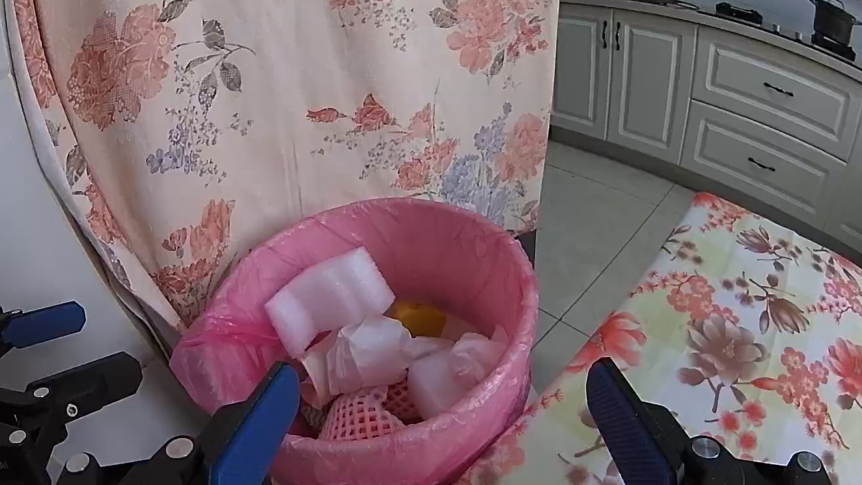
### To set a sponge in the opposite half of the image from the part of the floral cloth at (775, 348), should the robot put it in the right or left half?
left

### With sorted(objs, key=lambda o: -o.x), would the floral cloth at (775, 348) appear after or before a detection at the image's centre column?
before

